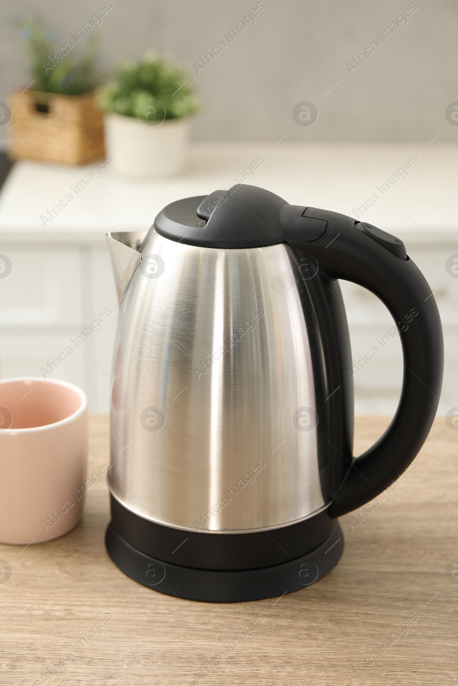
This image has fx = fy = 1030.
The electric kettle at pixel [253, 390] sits 0.61m from the camera.
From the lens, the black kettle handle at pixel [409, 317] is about 0.60m away.
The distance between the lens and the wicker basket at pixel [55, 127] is 1.60m.
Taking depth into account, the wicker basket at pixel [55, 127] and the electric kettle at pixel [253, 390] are 1.09m apart.
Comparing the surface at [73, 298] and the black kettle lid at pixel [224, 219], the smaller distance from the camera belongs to the black kettle lid at pixel [224, 219].
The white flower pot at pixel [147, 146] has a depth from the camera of 1.52m.
